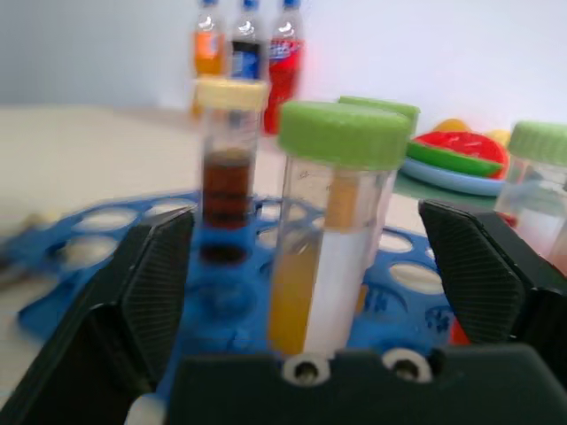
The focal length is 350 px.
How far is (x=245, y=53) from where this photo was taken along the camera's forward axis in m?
0.63

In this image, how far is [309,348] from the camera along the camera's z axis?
10.8cm

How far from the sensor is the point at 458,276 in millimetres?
83

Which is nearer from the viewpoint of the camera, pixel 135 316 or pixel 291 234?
pixel 135 316

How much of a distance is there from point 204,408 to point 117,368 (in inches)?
1.06

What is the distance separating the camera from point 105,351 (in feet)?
0.20

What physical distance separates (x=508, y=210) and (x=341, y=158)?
0.314 feet

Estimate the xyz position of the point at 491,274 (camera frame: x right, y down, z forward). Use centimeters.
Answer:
(4.3, 1.3, 7.0)

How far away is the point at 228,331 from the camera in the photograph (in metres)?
0.12

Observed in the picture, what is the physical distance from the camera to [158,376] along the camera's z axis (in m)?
0.07

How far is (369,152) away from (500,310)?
1.63 inches

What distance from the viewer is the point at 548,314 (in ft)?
0.20

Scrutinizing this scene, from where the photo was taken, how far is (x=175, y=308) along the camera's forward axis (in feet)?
0.27

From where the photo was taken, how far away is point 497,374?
47mm

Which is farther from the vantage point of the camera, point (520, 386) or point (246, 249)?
point (246, 249)

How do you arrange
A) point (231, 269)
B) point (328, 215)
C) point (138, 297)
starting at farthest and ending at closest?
point (231, 269) → point (328, 215) → point (138, 297)

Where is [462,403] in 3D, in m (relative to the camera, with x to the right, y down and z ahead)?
(0.023, 0.024, 0.043)

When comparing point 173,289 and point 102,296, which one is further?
point 173,289

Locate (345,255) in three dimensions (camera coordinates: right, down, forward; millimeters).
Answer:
(18, 12, 96)

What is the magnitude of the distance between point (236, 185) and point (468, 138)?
1.295ft

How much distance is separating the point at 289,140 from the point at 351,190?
0.065 ft

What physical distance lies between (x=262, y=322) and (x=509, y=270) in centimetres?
8.4

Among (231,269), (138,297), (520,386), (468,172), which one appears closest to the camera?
(520,386)
